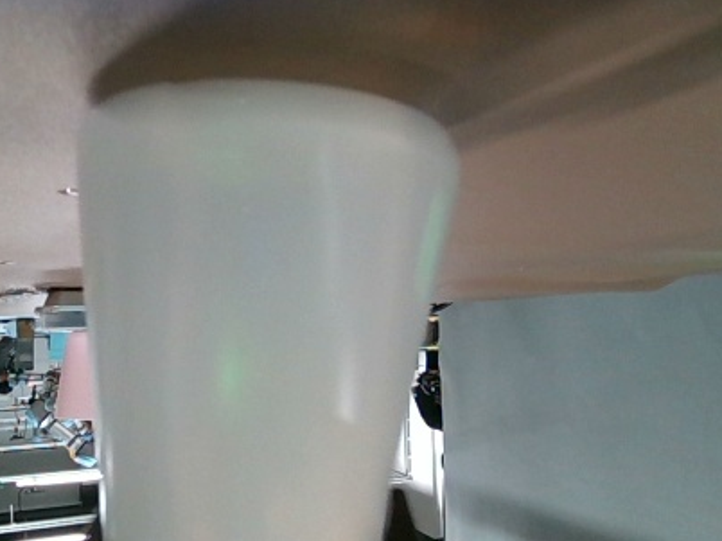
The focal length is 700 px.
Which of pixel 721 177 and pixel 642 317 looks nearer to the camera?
pixel 721 177

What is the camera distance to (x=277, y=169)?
10.3cm

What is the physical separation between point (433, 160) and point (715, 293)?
4.848ft

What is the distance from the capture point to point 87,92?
115 millimetres

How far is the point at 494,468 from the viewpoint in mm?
2063

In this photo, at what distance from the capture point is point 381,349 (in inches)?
4.51

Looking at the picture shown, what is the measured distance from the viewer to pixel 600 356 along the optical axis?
1.70 m

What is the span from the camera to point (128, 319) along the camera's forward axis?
0.11 meters

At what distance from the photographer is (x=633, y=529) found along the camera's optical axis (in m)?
1.62

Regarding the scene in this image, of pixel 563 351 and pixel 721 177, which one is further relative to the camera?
pixel 563 351

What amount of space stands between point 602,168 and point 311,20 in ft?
0.41

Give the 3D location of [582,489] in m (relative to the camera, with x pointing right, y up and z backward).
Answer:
(0.541, -0.538, -1.753)

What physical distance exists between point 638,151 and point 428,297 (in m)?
0.08

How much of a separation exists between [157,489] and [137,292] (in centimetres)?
3.3

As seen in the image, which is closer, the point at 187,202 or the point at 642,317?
the point at 187,202

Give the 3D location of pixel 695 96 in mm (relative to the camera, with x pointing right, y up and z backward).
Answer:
(61, 32, -133)

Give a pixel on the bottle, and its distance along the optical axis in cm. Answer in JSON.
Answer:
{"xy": [266, 372], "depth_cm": 10.7}

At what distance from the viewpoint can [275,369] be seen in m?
0.11
